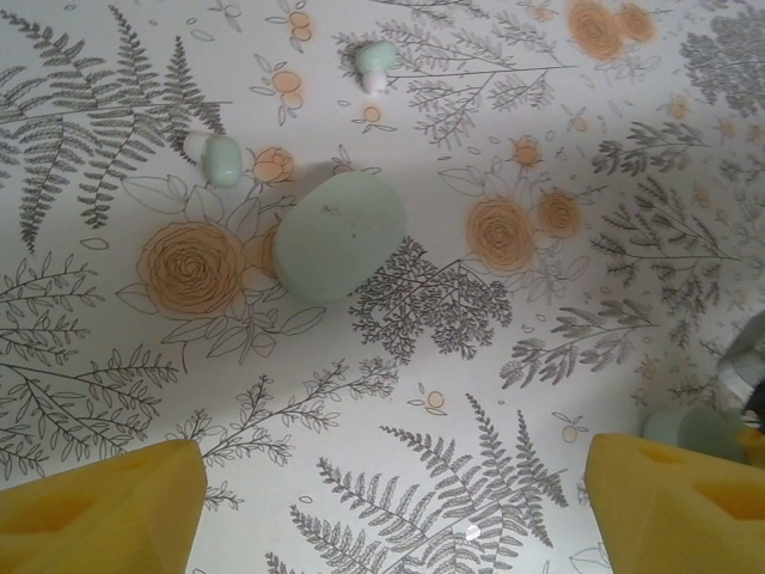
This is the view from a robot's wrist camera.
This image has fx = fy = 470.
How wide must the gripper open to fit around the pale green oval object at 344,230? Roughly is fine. approximately 4 cm
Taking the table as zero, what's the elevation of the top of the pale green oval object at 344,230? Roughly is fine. approximately 3 cm
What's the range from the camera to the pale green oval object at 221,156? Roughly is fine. approximately 19 cm
